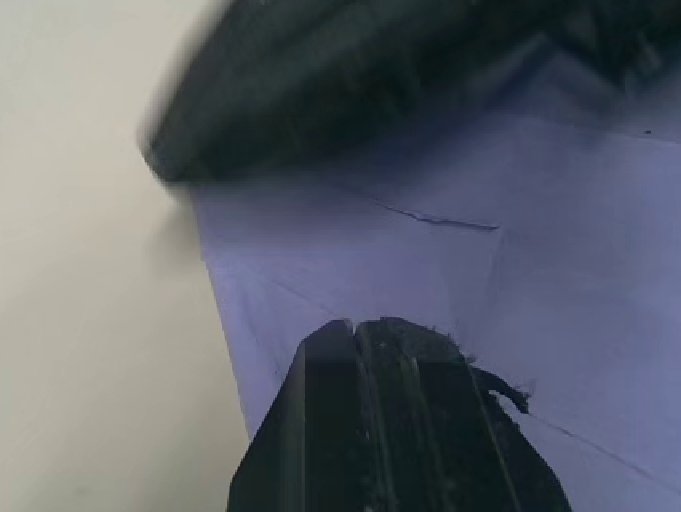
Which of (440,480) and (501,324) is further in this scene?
(501,324)

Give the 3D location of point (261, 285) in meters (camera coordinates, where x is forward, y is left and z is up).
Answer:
(0.108, 0.014, -0.005)

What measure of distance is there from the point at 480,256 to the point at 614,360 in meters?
0.027

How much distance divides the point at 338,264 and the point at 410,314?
1.5 centimetres

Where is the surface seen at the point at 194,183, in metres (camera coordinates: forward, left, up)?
(0.097, 0.023, 0.011)

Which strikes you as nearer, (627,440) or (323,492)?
(323,492)

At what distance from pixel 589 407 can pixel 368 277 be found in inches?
1.56

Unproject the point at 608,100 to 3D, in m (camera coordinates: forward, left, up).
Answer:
(0.120, -0.050, 0.029)

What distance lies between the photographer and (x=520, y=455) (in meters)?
0.064

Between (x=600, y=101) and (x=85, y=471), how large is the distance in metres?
0.109

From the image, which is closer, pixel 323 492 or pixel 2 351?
pixel 323 492

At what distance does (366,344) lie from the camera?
7.4cm

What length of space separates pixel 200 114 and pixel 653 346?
7.5 centimetres

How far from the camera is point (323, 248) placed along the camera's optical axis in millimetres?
110

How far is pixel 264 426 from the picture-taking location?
0.232 feet

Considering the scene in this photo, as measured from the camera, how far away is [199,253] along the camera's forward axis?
0.111 m

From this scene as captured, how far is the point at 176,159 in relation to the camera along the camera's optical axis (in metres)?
0.096

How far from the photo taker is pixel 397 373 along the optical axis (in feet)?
0.227

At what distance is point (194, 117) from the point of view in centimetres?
9.3

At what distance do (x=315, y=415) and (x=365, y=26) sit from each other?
2.09 inches

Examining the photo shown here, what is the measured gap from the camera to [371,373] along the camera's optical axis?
2.71 inches
